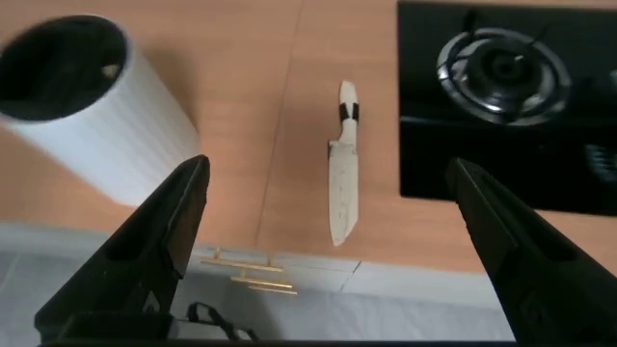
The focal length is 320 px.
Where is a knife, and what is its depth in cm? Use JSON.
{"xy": [343, 193], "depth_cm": 44.1}
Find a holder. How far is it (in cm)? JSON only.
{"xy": [92, 115], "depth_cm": 28.5}
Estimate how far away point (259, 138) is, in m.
0.497
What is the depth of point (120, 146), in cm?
32.7
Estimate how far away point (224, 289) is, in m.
1.147
